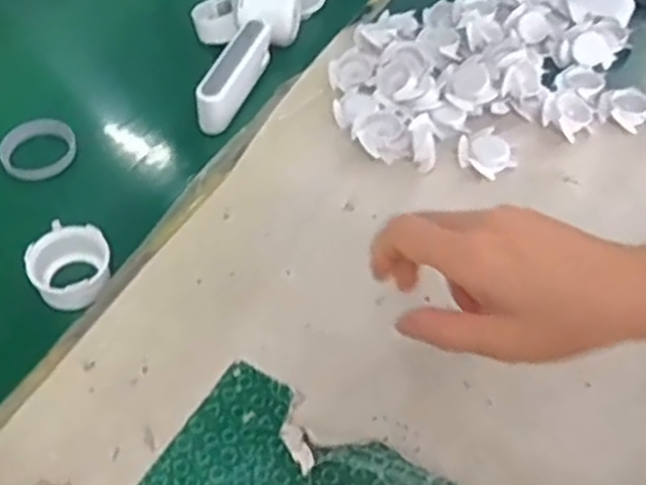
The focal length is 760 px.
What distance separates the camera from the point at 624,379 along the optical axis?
0.46 m

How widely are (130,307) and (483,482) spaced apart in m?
0.23

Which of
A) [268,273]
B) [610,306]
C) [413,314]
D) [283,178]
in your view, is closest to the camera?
[610,306]

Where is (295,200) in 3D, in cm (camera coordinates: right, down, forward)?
(-2.1, -3.0, 54.1)

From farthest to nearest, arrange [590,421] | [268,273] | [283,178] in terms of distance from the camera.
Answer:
1. [283,178]
2. [268,273]
3. [590,421]

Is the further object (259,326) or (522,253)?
(259,326)

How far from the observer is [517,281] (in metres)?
0.37

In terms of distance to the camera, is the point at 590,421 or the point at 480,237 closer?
the point at 480,237

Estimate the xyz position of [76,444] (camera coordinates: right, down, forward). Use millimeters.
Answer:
(-136, 111, 415)

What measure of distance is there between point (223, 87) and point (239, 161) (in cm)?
6.9

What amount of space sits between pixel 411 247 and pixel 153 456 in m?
0.18

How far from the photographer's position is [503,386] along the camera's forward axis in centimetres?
45.6

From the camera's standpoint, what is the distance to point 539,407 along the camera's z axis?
0.45m

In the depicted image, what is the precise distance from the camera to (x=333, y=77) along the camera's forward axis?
613mm

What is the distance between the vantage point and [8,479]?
40.0 centimetres

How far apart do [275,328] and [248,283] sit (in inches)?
1.48

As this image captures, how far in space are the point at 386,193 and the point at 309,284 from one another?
0.323 ft

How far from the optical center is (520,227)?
38.2cm

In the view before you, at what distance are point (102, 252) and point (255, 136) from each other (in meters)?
0.14

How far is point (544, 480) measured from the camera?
1.398 ft

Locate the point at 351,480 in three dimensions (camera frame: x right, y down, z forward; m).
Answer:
(0.013, 0.122, 0.415)

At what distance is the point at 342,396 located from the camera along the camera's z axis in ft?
1.47

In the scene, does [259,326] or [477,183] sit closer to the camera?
[259,326]
